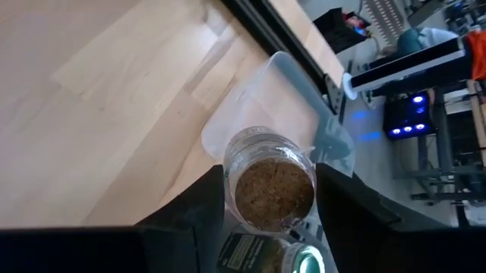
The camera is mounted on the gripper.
fingertips to the green-lidded jar at (254, 253) (inches): 5.8
